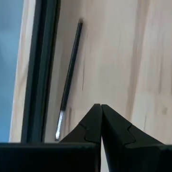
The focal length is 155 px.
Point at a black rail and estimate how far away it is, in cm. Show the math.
Position in the image: (39, 72)
Opposite edges: (28, 70), (50, 72)
Size in pixels = sqrt((50 - 28)**2 + (72 - 70)**2) = 22 px
True size ~ 2.3 cm
Depth = focal length * true size / size in pixels = 155 * 2.3 / 22 = 16.2 cm
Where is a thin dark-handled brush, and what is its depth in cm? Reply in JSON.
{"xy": [71, 76], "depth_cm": 17.0}
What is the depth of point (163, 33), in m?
0.156
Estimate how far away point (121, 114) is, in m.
0.165
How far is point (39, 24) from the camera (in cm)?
15.4
